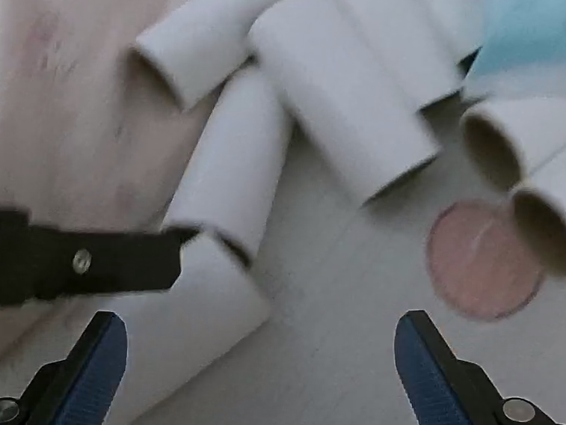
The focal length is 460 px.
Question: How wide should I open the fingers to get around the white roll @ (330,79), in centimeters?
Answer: ~4.8 centimeters

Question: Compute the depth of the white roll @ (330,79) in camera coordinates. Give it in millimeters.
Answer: ~202 millimeters

